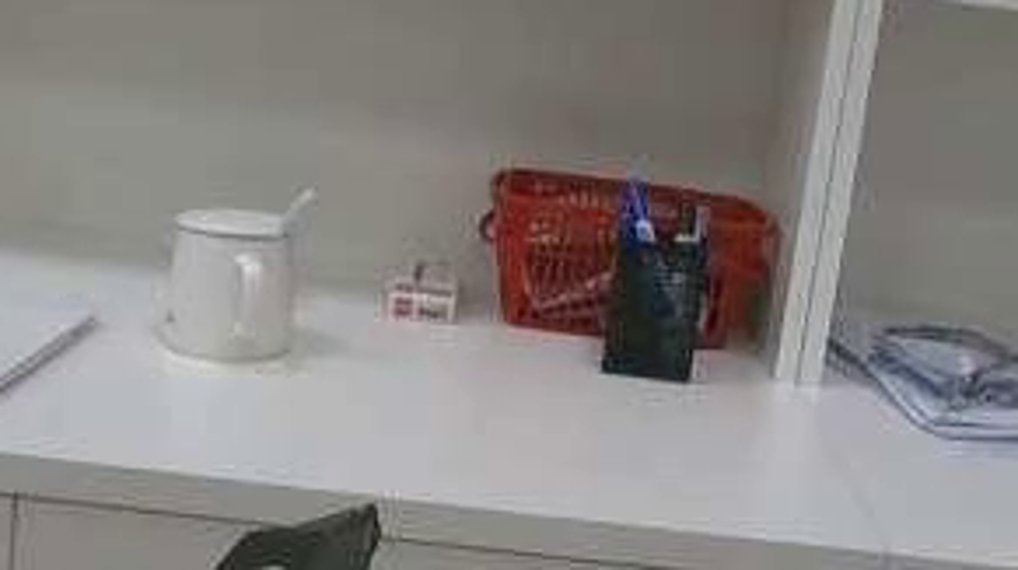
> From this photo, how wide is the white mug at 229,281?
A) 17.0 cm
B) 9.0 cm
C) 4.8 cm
B
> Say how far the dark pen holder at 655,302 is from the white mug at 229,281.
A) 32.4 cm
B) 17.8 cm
A
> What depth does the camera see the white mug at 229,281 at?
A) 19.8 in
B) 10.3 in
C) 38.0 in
C
